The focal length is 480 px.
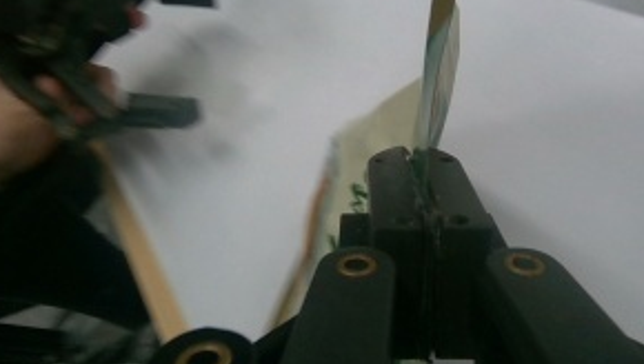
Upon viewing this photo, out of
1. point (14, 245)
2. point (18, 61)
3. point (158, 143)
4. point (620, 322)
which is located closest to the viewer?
point (620, 322)

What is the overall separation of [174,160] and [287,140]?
99mm

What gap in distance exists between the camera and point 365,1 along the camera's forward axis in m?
0.28

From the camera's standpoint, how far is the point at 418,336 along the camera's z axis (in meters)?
0.08

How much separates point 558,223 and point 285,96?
0.18 m

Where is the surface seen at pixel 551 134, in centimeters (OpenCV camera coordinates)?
(9.4, -1.9, 18.8)

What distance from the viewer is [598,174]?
6.78 inches

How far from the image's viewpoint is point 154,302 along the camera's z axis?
0.29m

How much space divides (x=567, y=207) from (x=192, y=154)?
237mm

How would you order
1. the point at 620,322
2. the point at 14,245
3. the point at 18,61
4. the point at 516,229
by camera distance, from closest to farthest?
1. the point at 620,322
2. the point at 516,229
3. the point at 18,61
4. the point at 14,245

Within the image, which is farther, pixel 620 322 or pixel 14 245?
pixel 14 245

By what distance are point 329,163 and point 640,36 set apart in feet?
0.50

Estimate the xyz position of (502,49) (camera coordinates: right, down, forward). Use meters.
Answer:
(0.085, -0.062, 0.217)

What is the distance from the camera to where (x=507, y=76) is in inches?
8.27

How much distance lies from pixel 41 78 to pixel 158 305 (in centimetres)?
14.7

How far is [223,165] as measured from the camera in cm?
30.5

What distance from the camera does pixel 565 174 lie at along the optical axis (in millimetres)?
180

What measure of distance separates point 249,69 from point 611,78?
0.22 meters

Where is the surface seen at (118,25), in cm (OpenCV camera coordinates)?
(-12.9, -10.0, 31.5)

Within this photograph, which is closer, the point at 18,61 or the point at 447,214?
the point at 447,214

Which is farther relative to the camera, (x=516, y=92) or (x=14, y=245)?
(x=14, y=245)

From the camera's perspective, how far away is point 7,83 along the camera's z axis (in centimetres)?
27.9

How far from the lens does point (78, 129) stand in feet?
0.94
